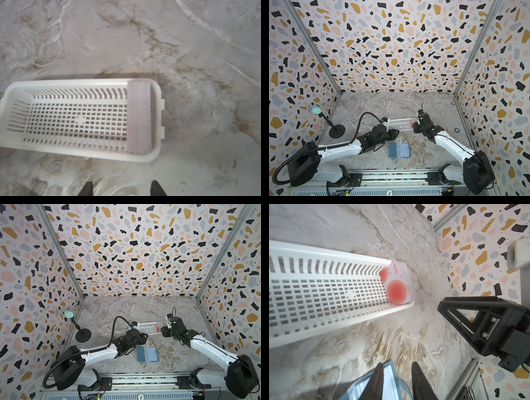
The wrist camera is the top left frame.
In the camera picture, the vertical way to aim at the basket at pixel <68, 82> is up.
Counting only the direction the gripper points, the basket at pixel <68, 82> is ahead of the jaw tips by 15 centimeters.
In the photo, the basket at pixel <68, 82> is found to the left of the gripper.
